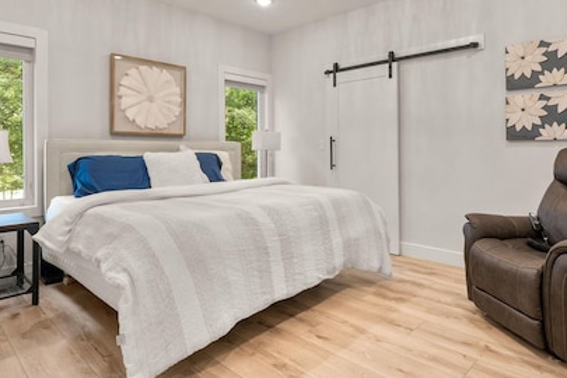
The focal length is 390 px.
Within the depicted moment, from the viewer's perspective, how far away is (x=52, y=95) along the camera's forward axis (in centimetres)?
349

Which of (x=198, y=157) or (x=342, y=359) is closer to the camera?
(x=342, y=359)

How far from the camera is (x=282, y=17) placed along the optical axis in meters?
4.43

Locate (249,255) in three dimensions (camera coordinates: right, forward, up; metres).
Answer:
(-0.18, 2.26, -0.36)

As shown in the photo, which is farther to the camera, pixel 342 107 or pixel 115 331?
pixel 342 107

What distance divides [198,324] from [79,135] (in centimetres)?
248

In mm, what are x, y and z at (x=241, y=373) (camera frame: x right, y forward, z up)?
(-189, 2005, -871)

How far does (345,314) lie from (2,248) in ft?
8.91

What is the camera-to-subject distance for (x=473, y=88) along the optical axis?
326 centimetres

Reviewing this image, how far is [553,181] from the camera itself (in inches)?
102

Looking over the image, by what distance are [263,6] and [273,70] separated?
3.73 ft

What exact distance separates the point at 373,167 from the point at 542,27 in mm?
1992

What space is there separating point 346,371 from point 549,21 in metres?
2.94

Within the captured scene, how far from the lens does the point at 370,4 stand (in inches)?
156

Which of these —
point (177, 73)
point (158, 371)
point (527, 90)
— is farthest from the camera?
point (177, 73)

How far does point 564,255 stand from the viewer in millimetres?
1767

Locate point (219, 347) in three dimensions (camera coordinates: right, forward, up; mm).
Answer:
(-335, 2261, -847)

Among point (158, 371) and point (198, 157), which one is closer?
point (158, 371)

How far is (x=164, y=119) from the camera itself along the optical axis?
13.5 feet

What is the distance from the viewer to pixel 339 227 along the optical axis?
2.82 meters

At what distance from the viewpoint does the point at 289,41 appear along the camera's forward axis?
16.1 ft

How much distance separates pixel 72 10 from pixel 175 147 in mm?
1531

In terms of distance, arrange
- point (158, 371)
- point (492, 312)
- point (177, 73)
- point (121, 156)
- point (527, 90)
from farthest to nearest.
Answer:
point (177, 73) > point (121, 156) > point (527, 90) > point (492, 312) > point (158, 371)
